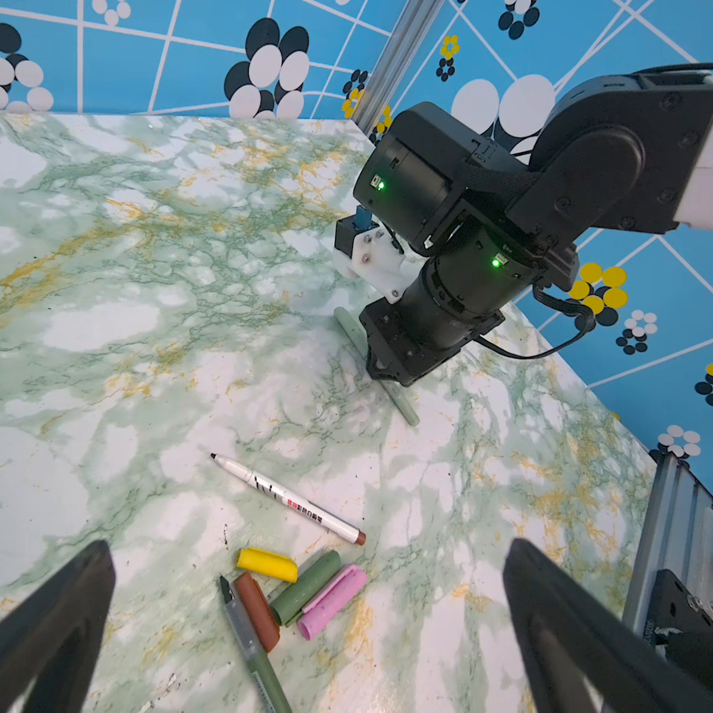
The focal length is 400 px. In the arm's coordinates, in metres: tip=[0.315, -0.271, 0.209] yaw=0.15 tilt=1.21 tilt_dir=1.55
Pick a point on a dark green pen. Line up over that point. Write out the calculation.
Dark green pen: pixel (254, 655)
Spot straight below the gripper: (162, 639)
Error right in the picture ≈ 0.053 m
Error up in the picture ≈ -0.006 m
Picture right, in the arm's axes = (cos(yaw), sin(yaw)) = (cos(0.15), sin(0.15)) = (0.989, 0.149)
Picture up, in the arm's axes = (-sin(yaw), cos(yaw)) = (-0.149, 0.989)
Move = error right × picture right + error up × picture up = 0.053 × (0.989, 0.149) + (-0.006) × (-0.149, 0.989) = (0.053, 0.002) m
Target = tip + move = (0.315, -0.271) + (0.053, 0.002) = (0.368, -0.269) m
Distance to move = √(0.053² + 0.002²) = 0.053 m
Lined up already (within 0.02 m)? 0.053 ≥ 0.02, so no
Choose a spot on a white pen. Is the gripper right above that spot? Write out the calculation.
White pen: pixel (289, 499)
Spot straight below the gripper: (162, 639)
Error right in the picture ≈ 0.072 m
Error up in the picture ≈ 0.080 m
Picture right, in the arm's axes = (cos(yaw), sin(yaw)) = (cos(0.15), sin(0.15)) = (0.989, 0.149)
Picture up, in the arm's axes = (-sin(yaw), cos(yaw)) = (-0.149, 0.989)
Move = error right × picture right + error up × picture up = 0.072 × (0.989, 0.149) + 0.080 × (-0.149, 0.989) = (0.059, 0.090) m
Target = tip + move = (0.315, -0.271) + (0.059, 0.090) = (0.374, -0.181) m
Distance to move = √(0.059² + 0.090²) = 0.108 m
Lined up (within 0.02 m)? 0.108 ≥ 0.02, so no
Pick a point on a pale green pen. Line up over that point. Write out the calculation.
Pale green pen: pixel (405, 403)
Spot straight below the gripper: (162, 639)
Error right in the picture ≈ 0.195 m
Error up in the picture ≈ 0.185 m
Picture right, in the arm's axes = (cos(yaw), sin(yaw)) = (cos(0.15), sin(0.15)) = (0.989, 0.149)
Picture up, in the arm's axes = (-sin(yaw), cos(yaw)) = (-0.149, 0.989)
Move = error right × picture right + error up × picture up = 0.195 × (0.989, 0.149) + 0.185 × (-0.149, 0.989) = (0.165, 0.212) m
Target = tip + move = (0.315, -0.271) + (0.165, 0.212) = (0.480, -0.059) m
Distance to move = √(0.165² + 0.212²) = 0.269 m
Lined up already (within 0.02 m)? 0.269 ≥ 0.02, so no
